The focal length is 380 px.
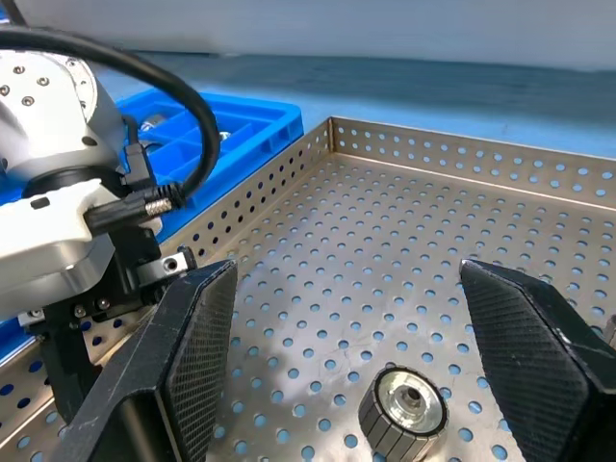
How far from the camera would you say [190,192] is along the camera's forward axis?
0.448 feet

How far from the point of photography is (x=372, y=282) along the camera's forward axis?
256 millimetres

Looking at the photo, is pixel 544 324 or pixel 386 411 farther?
pixel 386 411

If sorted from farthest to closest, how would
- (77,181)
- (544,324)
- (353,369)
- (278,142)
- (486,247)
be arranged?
1. (278,142)
2. (486,247)
3. (353,369)
4. (77,181)
5. (544,324)

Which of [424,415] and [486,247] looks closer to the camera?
[424,415]

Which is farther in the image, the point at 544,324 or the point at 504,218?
the point at 504,218

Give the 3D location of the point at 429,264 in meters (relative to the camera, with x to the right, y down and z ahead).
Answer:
(0.090, 0.023, 0.262)

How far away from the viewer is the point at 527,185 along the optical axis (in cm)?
31.1

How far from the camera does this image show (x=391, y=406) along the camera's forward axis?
0.17 meters

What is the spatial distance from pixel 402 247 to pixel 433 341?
0.266 ft

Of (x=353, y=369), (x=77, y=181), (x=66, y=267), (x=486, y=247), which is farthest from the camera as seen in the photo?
(x=486, y=247)

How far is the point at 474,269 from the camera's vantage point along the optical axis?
0.09 meters

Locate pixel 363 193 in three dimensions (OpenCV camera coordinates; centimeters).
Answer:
(5.7, -3.4, 34.0)

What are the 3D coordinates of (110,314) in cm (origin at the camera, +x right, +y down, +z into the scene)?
(-8.9, 3.9, 17.7)

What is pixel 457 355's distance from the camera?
20.7cm

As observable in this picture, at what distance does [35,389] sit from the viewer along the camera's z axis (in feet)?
0.68

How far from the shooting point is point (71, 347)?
17.4 cm

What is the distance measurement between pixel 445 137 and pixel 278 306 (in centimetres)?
21.6

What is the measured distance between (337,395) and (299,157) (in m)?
0.23

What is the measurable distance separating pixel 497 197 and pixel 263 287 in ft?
0.68

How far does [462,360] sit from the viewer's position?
0.20 meters

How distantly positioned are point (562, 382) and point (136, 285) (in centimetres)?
16.2

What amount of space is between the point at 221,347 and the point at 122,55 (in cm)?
7.8
